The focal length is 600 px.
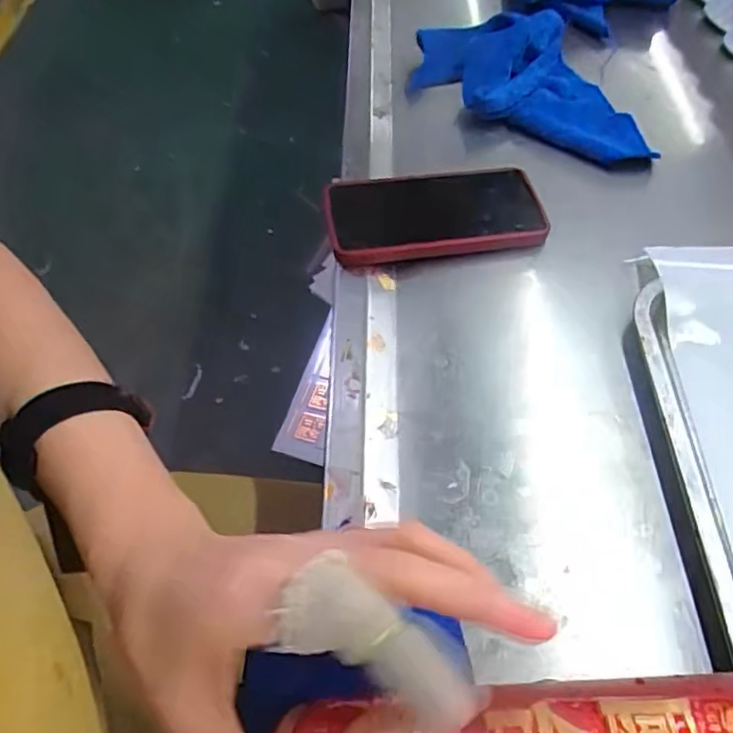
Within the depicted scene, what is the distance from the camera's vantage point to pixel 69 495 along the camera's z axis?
280mm

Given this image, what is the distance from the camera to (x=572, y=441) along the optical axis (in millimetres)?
367

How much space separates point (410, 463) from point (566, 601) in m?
0.115

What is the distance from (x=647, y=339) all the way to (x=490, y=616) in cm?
25.7

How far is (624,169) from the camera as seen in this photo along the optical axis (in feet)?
1.700

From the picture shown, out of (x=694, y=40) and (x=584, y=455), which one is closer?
(x=584, y=455)

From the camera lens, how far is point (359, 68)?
0.749 m

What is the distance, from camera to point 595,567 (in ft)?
1.062

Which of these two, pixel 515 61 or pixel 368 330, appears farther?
pixel 515 61

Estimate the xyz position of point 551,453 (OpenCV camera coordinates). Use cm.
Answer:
(11.5, 5.4, 36.4)

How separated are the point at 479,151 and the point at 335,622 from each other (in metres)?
0.490

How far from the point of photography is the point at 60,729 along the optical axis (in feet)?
0.625

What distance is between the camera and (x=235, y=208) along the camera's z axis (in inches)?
66.61

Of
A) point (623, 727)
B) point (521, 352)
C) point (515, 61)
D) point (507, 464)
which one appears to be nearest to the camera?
point (623, 727)

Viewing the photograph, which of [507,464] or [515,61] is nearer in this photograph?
[507,464]

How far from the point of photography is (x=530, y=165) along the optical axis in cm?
53.2

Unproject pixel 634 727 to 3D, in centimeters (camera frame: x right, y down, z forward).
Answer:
(8.0, 10.8, 17.4)

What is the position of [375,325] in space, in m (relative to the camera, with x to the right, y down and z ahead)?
(0.007, -0.028, 0.419)

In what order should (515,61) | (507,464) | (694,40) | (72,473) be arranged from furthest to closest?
1. (694,40)
2. (515,61)
3. (507,464)
4. (72,473)

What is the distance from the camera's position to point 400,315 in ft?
1.418

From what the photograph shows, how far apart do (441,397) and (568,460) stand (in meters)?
0.088

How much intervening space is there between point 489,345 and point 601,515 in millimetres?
136

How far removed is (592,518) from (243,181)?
158.8 cm
